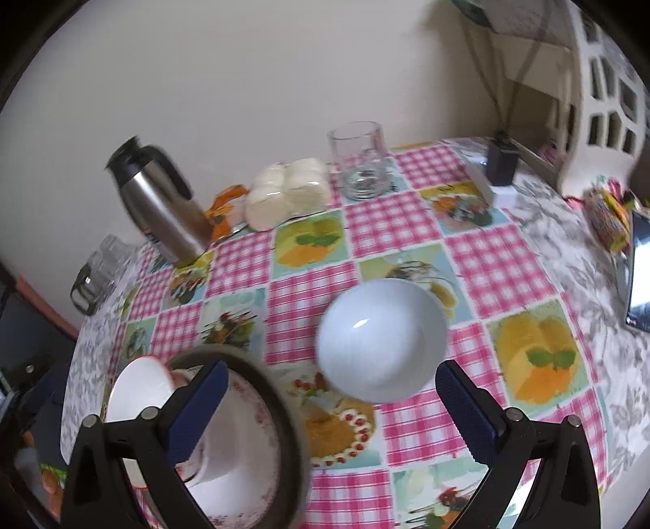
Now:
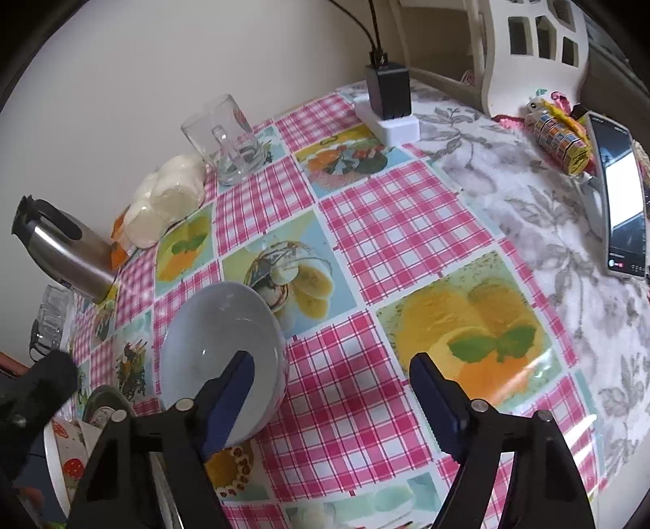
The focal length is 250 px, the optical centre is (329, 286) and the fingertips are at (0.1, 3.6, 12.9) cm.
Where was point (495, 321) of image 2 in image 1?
[553, 343]
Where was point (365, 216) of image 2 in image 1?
[478, 257]
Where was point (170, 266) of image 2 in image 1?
[293, 254]
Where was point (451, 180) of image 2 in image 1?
[534, 244]
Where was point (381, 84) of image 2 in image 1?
[501, 159]
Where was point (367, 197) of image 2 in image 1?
[479, 243]
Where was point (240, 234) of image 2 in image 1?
[376, 245]
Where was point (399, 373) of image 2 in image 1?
[497, 367]
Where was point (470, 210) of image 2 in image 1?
[544, 268]
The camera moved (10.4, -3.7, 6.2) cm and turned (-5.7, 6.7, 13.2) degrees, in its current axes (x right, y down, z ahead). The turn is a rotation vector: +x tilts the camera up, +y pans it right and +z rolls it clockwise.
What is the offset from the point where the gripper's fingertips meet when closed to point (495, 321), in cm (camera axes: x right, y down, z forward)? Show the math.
In image 1: (553, 343)
Lens distortion: too large to triangulate
Depth by eye ≈ 14.9 cm
Right of the camera ≈ 11.9 cm
Down from the camera ≈ 2.5 cm
From the fingertips = (right, down, depth) - fingertips = (11.9, 2.5, 14.9) - (0.1, 3.6, 12.9) = (11.8, -1.1, 2.0) cm
If I closed now, would that point be between the fingertips? no
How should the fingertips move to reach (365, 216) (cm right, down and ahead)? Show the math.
In image 1: (478, 257)
Lens distortion: too large to triangulate
Depth by eye ≈ 21.8 cm
Right of the camera ≈ 3.2 cm
Down from the camera ≈ -6.3 cm
From the fingertips = (right, down, depth) - fingertips = (3.2, -6.3, 21.8) - (0.1, 3.6, 12.9) = (3.1, -9.9, 8.9) cm
If I closed now, would that point be between the fingertips? no
